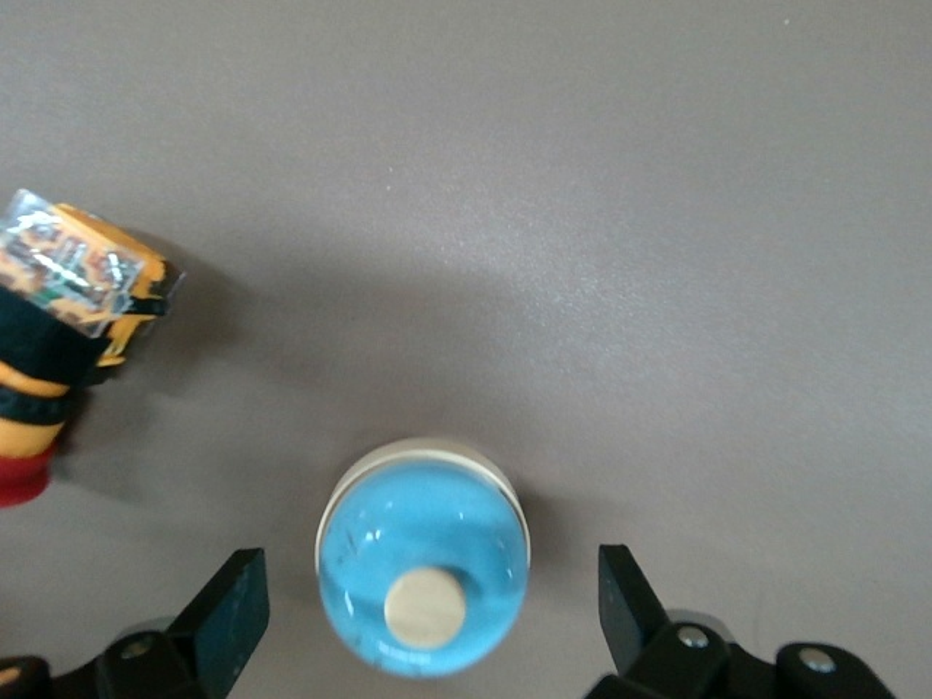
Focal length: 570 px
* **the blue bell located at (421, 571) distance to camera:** 14 cm
